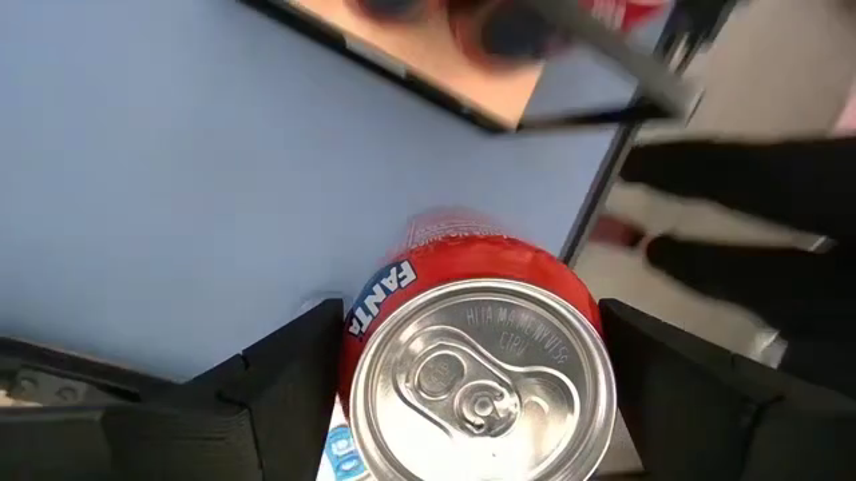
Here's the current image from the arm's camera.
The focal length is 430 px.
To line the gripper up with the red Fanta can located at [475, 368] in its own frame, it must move 0.3 centimetres down.
